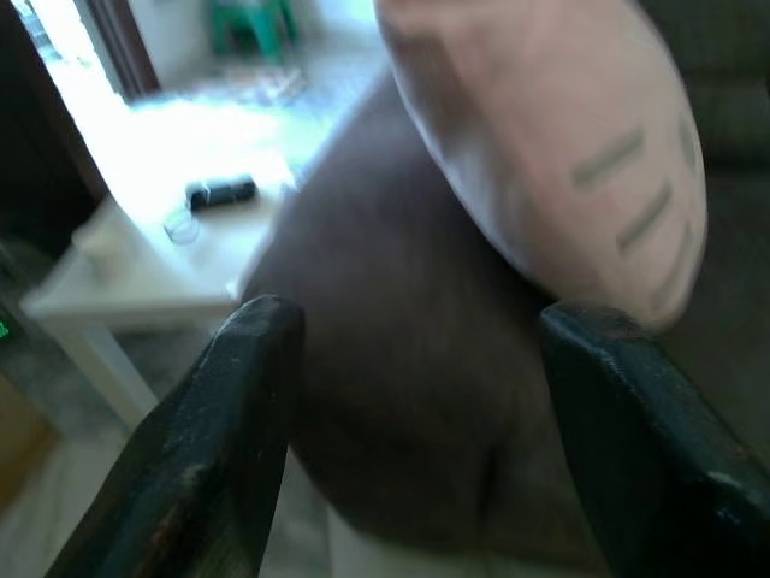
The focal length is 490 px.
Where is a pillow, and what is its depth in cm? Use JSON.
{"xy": [554, 143], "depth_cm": 30.9}
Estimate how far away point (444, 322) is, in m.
0.35
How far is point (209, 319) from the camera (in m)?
0.78
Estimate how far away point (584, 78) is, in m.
0.32
